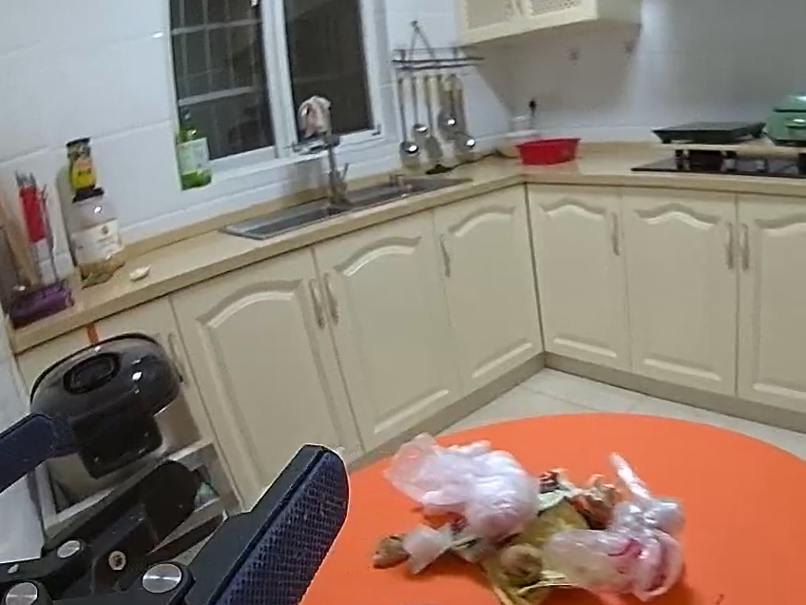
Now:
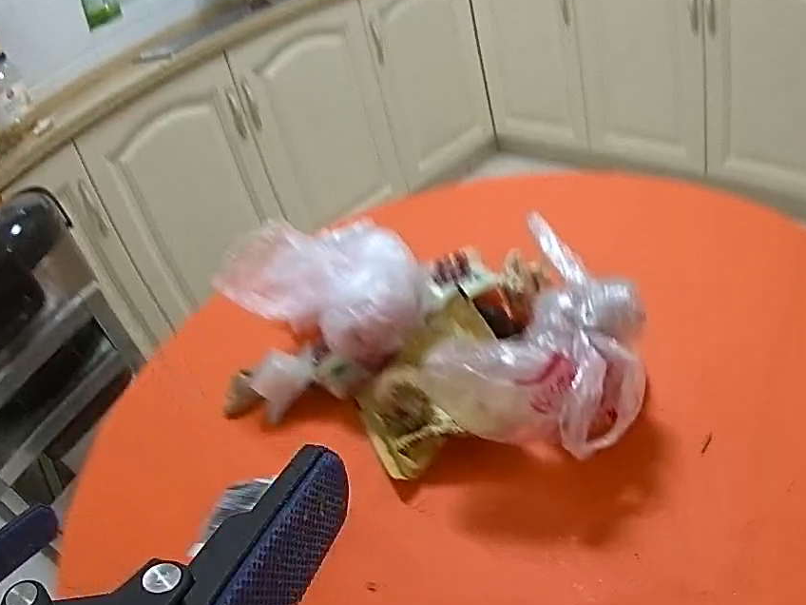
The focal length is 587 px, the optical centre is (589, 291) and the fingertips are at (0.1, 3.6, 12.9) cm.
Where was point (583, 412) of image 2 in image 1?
[647, 573]
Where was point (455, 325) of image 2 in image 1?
[560, 520]
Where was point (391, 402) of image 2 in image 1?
[516, 565]
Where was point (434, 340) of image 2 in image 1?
[544, 528]
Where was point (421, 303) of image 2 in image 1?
[535, 504]
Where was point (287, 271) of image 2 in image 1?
[435, 473]
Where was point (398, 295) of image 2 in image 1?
[522, 498]
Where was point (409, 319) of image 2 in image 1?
[528, 514]
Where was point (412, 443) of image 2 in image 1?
[528, 591]
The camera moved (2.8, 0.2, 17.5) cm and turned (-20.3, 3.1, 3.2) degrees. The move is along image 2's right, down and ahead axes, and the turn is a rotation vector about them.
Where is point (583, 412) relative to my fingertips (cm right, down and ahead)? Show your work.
Match in image 1: (647, 573)
Lens distortion: too large to triangulate
Estimated depth ≈ 25.4 cm
Right of the camera = (x - centre x) * depth / focal length = (583 - 589) * 25.4 / 587 = -0.3 cm
Down from the camera = (y - centre y) * depth / focal length = (412 - 291) * 25.4 / 587 = 5.2 cm
Offset = (right, down, depth) - fingertips = (-0.3, 5.2, 25.4) - (0.1, 3.6, 12.9) = (-0.4, 1.6, 12.5) cm
Would the fingertips close on that exact spot? no
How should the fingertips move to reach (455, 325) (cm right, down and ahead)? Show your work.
Match in image 1: (560, 520)
Lens distortion: small
Corrected for the turn = (560, 520) rotated by (20.3, -3.1, -3.2) degrees = (537, 304)
Shift in x = 537 - 455 = 82 px
Pixels from centre = 537 - 589 = -52 px
Depth = (focal length * move right - pixels from centre * move ahead) / shift = (587 * 2.8 - (-52) * 17.5) / 82 = (1643.6 - (-910)) / 82 = 2553.6 / 82 = 31.1 cm
Right of the camera = (x - centre x) * depth / focal length = (455 - 589) * 31.1 / 587 = -7.1 cm
Down from the camera = (y - centre y) * depth / focal length = (325 - 291) * 31.1 / 587 = 1.8 cm
Offset = (right, down, depth) - fingertips = (-7.1, 1.8, 31.1) - (0.1, 3.6, 12.9) = (-7.2, -1.8, 18.2) cm
Would the fingertips close on that exact spot? no
